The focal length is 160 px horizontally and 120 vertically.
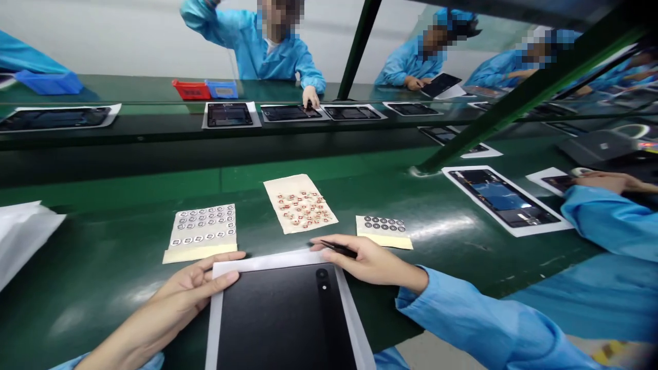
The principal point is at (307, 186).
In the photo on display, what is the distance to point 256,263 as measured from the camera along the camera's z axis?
251 mm

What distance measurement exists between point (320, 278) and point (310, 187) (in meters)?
0.255

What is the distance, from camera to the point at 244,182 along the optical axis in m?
0.422

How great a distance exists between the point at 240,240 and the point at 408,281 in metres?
0.285

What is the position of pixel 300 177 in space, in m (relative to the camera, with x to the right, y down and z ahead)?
(-0.020, -0.032, 0.446)

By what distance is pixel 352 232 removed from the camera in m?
0.348

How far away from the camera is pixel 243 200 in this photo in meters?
0.380

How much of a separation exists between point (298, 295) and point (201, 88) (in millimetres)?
988

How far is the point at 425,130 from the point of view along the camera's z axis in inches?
29.06

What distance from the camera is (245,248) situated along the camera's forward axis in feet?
1.008

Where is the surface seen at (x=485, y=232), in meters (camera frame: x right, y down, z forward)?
(0.413, 0.143, 0.380)

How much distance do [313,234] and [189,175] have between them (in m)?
0.377

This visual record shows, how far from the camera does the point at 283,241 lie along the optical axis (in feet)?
1.063

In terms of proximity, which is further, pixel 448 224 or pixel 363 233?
pixel 448 224

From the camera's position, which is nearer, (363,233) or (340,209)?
(363,233)

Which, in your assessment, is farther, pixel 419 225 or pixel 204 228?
pixel 419 225

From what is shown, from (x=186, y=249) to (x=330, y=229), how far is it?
0.273 metres

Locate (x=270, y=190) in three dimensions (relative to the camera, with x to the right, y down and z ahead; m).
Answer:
(-0.093, 0.015, 0.406)

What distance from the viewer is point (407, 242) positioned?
1.116ft

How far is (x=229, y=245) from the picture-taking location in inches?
11.92

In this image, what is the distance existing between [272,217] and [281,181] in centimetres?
13.0
